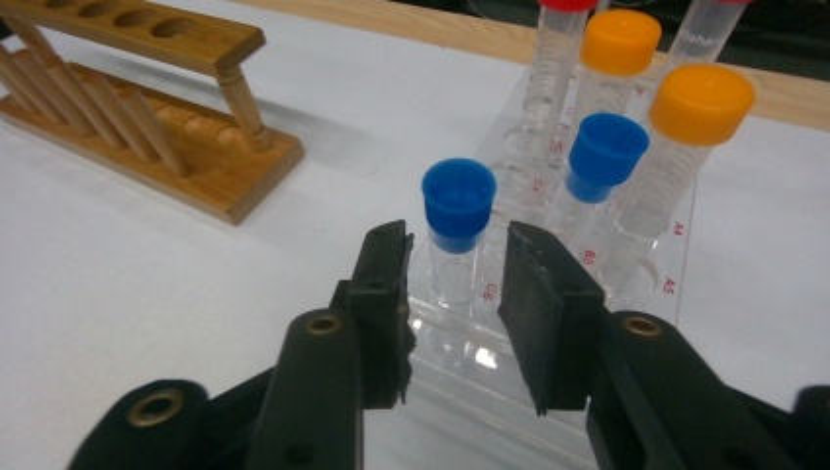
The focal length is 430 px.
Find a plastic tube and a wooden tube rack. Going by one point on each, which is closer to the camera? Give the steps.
Plastic tube: pixel (703, 98), depth ≈ 10.2 cm
Wooden tube rack: pixel (206, 155), depth ≈ 26.4 cm
Comparison: 10.2 < 26.4
Closer to the camera: plastic tube
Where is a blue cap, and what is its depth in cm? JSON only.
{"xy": [459, 181], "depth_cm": 8.1}
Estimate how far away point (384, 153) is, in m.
0.278
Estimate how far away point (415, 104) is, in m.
0.307
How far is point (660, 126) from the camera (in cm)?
10.9
